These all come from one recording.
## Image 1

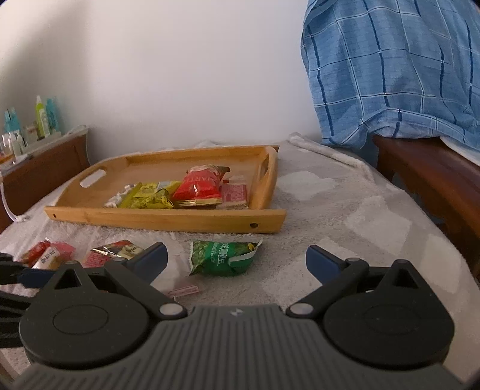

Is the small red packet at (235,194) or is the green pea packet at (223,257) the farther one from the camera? small red packet
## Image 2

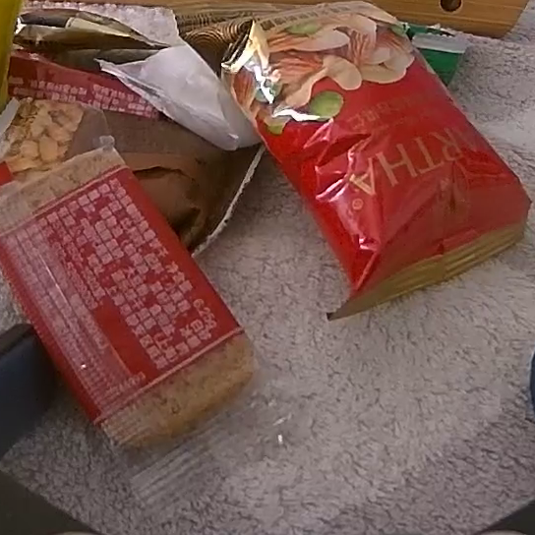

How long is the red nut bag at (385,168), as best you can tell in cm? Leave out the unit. 7.1
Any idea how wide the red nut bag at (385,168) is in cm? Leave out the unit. 4.4
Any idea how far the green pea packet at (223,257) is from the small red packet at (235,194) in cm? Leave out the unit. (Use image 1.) 11.1
